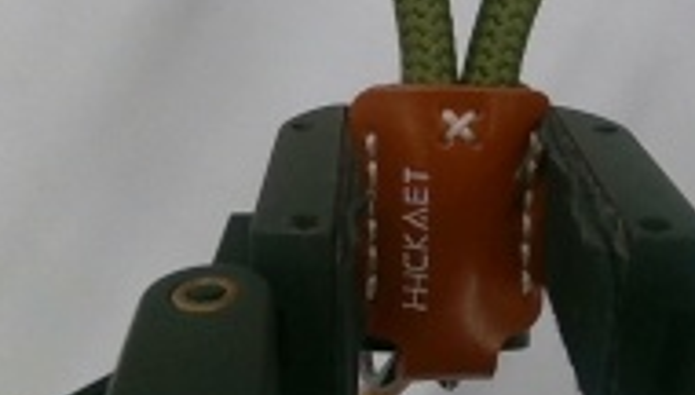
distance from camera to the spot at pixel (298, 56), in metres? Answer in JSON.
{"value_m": 0.27}
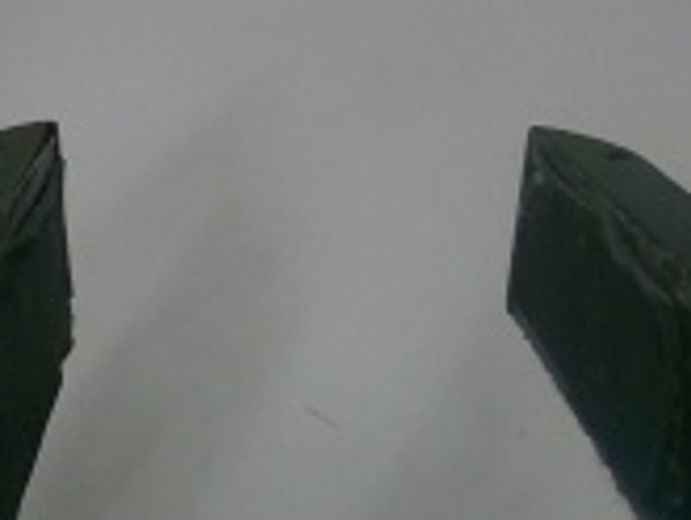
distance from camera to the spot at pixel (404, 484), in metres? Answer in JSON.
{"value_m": 0.16}
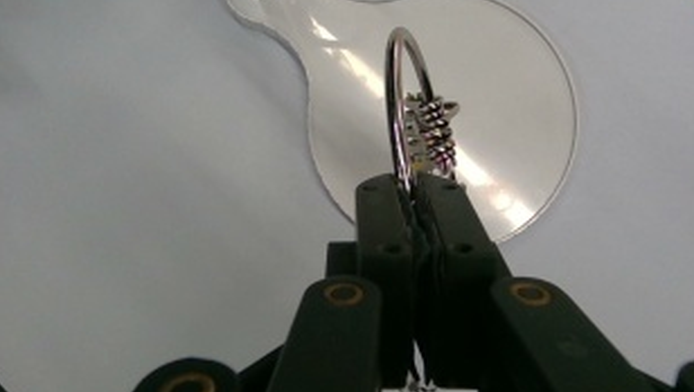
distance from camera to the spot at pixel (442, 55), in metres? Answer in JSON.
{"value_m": 0.31}
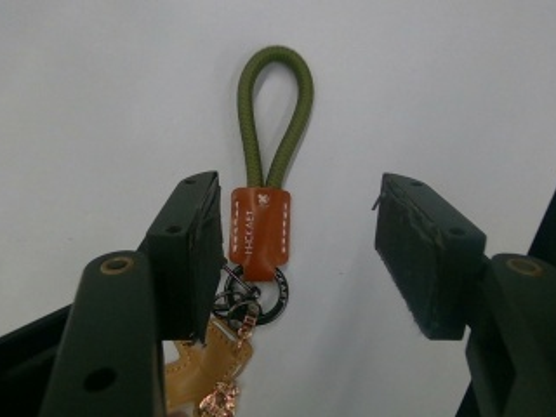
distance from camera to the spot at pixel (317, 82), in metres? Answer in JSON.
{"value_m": 0.18}
